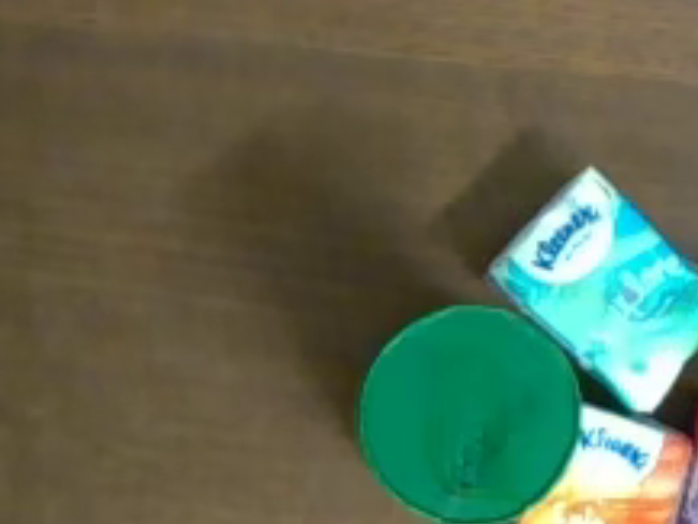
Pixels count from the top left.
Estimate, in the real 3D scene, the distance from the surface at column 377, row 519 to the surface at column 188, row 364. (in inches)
about 3.6 inches
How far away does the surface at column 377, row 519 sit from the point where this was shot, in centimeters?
about 38.8 centimeters
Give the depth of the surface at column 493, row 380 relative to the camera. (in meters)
about 0.310 meters
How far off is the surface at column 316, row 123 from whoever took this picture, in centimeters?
about 40.6 centimeters
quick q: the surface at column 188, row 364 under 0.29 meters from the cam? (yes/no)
no
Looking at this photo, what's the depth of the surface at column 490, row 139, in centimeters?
about 40.6 centimeters
